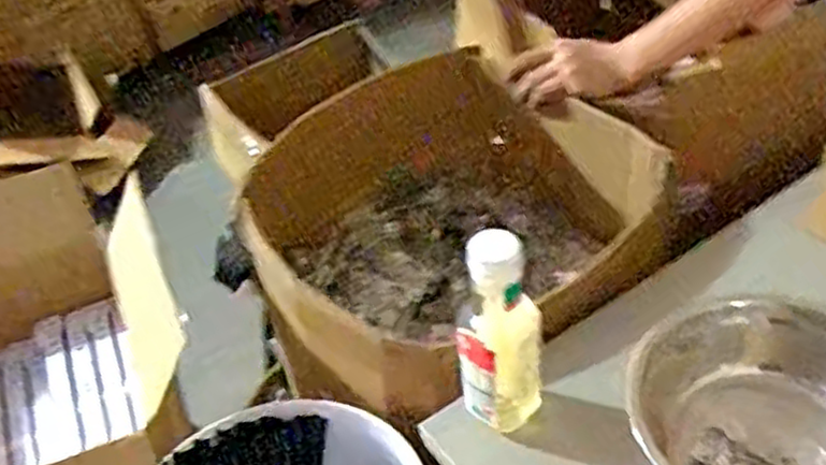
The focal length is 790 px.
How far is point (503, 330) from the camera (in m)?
0.663
